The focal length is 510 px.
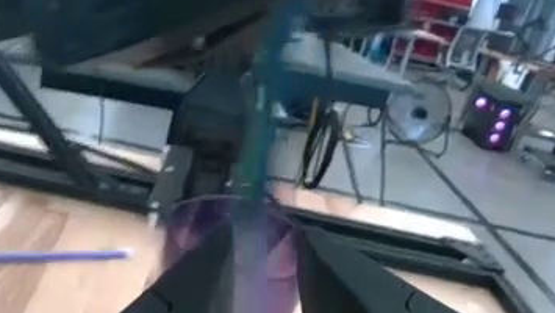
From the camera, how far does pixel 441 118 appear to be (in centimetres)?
441.8

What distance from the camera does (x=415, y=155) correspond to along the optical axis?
4195 mm

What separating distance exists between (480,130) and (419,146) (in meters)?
0.756

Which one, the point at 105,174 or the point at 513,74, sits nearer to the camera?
the point at 105,174

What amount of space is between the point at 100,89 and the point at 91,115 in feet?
0.175

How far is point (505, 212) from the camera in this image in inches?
135.09

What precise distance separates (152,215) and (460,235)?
427mm

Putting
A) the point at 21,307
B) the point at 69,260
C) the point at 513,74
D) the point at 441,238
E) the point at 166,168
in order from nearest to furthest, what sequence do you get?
the point at 21,307 < the point at 69,260 < the point at 166,168 < the point at 441,238 < the point at 513,74

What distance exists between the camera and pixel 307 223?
65.6cm

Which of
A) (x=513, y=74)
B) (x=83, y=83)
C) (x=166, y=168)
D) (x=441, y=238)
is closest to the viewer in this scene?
(x=166, y=168)

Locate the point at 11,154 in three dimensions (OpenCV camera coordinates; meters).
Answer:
(-0.336, -0.003, 0.604)

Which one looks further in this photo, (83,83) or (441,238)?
(83,83)

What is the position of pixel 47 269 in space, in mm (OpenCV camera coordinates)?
(-216, 106, 453)

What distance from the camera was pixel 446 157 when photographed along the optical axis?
13.963 ft

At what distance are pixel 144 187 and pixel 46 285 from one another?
0.696 ft

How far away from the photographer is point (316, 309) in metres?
0.091

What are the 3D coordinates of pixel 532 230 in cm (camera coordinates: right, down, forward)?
(151.6, 44.7, 323.1)

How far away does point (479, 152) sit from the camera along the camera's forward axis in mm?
4639

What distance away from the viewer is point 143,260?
1.666 feet

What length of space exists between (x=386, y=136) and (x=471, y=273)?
11.914 ft

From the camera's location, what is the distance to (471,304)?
23.52 inches

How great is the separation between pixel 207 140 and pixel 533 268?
8.825 feet

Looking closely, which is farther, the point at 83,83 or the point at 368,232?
the point at 83,83
